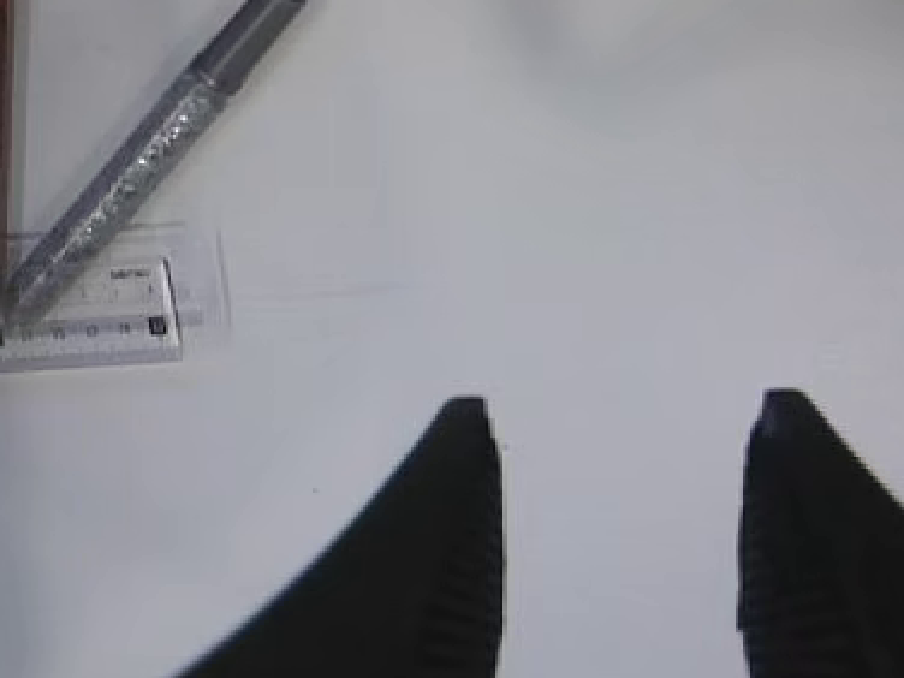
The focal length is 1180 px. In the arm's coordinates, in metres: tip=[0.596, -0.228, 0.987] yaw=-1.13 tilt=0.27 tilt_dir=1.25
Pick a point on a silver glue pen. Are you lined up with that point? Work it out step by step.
Silver glue pen: at (200, 92)
Spot straight below the gripper: (746, 104)
Error right in the picture ≈ -0.143 m
Error up in the picture ≈ 0.001 m
Picture right, in the arm's axes = (cos(yaw), sin(yaw)) = (cos(-1.13), sin(-1.13)) = (0.427, -0.904)
Picture up, in the arm's axes = (-sin(yaw), cos(yaw)) = (0.904, 0.427)
Move = error right × picture right + error up × picture up = -0.143 × (0.427, -0.904) + 0.001 × (0.904, 0.427) = (-0.060, 0.130) m
Goal = tip + move = (0.596, -0.228) + (-0.060, 0.130) = (0.536, -0.098) m
Length of the move = √((-0.060)² + 0.130²) = 0.143 m
Lined up (within 0.02 m)? 0.143 ≥ 0.02, so no
